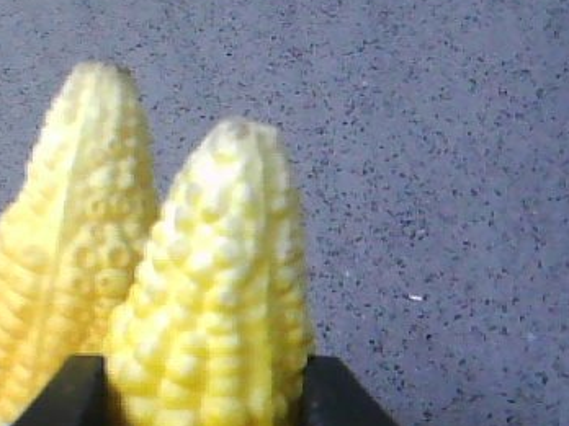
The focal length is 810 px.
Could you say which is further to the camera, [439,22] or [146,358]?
[439,22]

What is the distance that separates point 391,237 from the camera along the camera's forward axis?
13.98 inches

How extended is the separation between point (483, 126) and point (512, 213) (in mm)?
53

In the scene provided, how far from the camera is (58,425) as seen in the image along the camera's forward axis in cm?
9.0

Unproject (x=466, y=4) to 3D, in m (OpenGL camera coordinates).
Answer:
(0.095, 0.110, -0.442)

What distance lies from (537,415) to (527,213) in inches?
3.54

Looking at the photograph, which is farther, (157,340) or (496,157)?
(496,157)

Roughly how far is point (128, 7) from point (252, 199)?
0.44 metres

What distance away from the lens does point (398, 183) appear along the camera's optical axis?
0.37 meters

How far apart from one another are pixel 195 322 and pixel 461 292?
9.59 inches

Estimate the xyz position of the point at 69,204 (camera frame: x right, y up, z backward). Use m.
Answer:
(-0.039, 0.001, -0.144)

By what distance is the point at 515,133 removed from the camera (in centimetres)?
37.8

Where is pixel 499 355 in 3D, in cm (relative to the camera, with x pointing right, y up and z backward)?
(7.9, -5.3, -31.1)

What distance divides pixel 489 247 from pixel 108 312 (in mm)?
228

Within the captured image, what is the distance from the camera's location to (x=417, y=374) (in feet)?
1.02

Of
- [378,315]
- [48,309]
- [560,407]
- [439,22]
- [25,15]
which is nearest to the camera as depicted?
[48,309]

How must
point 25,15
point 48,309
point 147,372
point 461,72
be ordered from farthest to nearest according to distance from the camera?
point 25,15 > point 461,72 > point 48,309 > point 147,372

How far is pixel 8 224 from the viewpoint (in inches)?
5.87

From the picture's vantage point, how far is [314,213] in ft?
1.22

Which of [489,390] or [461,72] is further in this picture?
[461,72]

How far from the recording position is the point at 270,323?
103 mm

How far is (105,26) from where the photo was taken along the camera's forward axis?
0.50m

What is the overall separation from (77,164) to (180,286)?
5.2 cm
